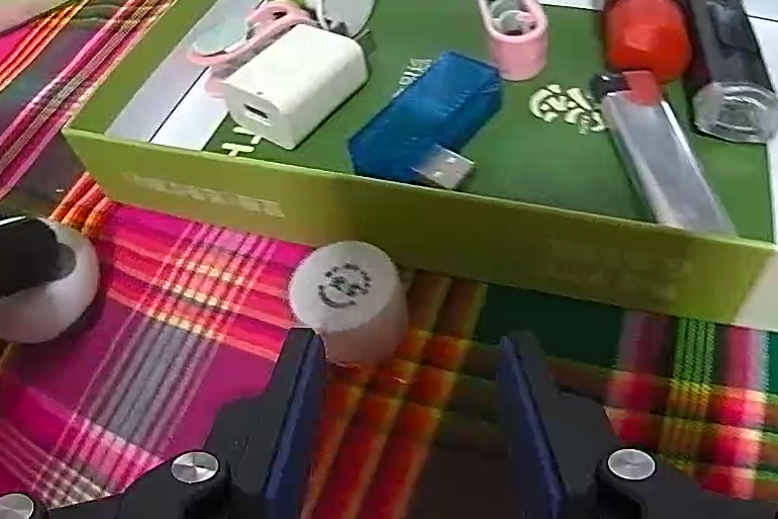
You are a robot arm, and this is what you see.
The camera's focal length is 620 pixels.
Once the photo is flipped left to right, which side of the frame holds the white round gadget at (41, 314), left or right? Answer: right
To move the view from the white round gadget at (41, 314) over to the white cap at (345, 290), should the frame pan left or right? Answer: right
